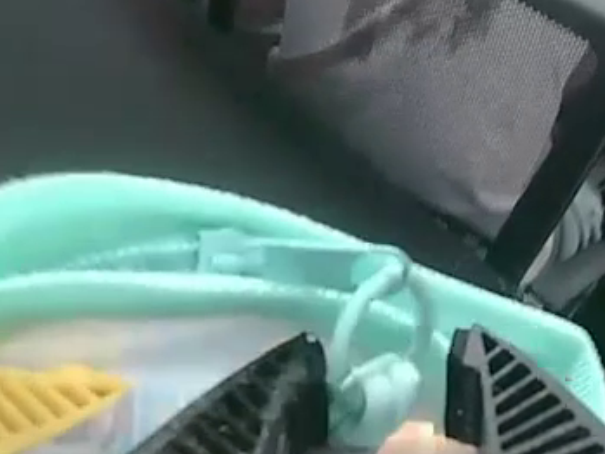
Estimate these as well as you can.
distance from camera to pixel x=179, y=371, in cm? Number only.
13.1
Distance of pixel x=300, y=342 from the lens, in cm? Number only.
12.5
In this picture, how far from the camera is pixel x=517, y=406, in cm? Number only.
10.4
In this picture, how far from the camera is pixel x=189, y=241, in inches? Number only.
4.7
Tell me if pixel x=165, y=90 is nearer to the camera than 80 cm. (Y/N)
Y
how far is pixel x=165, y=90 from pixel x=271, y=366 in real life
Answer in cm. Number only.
44.0
